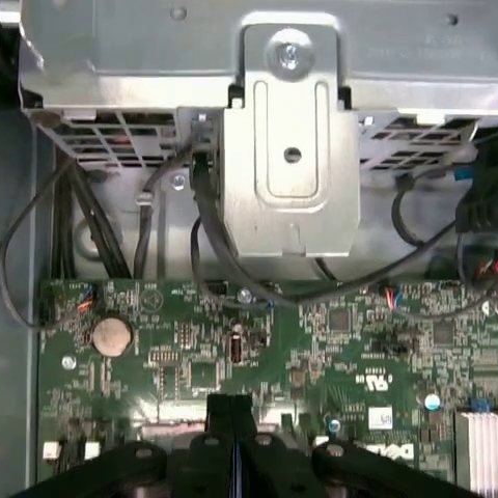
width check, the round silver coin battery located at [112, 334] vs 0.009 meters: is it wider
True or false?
true

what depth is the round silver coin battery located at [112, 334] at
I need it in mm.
Estimated at 216 millimeters.

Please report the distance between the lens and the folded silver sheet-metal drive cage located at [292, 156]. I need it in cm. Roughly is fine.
15 centimeters from the camera.

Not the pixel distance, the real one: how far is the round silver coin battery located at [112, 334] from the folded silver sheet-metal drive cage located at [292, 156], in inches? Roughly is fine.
About 5 inches.

